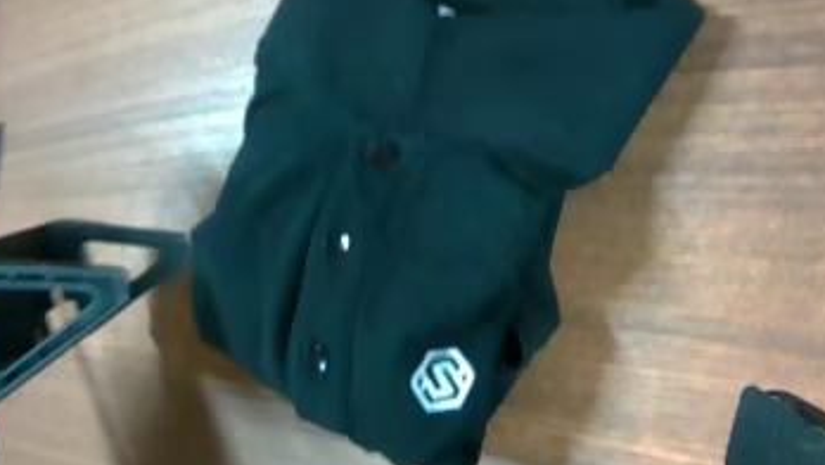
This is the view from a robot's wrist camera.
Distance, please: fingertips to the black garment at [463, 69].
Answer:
0.226 m
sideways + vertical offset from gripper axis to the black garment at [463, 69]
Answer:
right by 0.032 m and down by 0.031 m
